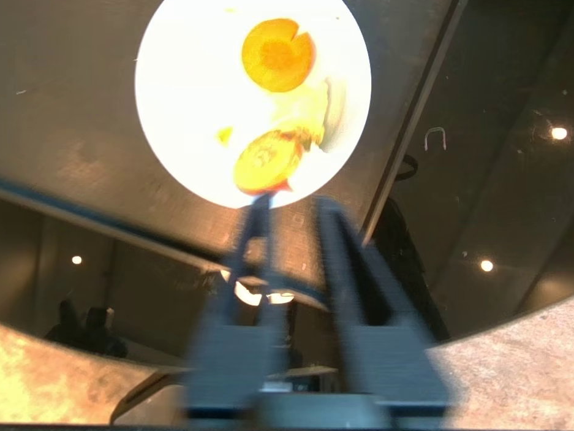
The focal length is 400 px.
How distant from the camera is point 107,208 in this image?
276mm

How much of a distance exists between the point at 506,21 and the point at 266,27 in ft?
0.432

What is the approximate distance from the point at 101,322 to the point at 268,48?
24.3 cm

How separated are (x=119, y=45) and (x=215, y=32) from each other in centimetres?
6.6

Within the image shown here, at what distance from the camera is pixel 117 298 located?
30.0 cm

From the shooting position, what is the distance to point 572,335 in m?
0.902

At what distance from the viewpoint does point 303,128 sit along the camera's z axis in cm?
23.9

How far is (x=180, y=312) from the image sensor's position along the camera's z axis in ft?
0.971

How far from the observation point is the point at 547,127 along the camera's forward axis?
0.231 meters

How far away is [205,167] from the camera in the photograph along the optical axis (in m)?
0.229

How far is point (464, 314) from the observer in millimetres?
271

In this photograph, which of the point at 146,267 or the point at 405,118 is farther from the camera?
the point at 146,267

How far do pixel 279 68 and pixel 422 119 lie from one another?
3.51 inches

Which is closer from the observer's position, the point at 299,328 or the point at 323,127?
the point at 323,127

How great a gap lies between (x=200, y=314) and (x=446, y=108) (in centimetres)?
21.8

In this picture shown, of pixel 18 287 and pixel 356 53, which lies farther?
pixel 18 287

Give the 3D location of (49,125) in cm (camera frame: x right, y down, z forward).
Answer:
(-16.4, -6.2, 26.3)

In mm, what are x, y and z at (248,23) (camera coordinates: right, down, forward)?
(-22, -110, 225)

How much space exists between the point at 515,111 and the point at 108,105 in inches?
9.83

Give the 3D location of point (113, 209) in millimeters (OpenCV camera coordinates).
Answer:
(-125, -4, 276)

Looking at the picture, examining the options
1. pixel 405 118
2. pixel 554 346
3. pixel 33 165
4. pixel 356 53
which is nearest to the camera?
pixel 356 53

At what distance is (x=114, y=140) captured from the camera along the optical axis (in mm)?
260

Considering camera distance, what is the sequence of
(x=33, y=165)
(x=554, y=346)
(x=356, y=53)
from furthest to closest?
(x=554, y=346), (x=33, y=165), (x=356, y=53)
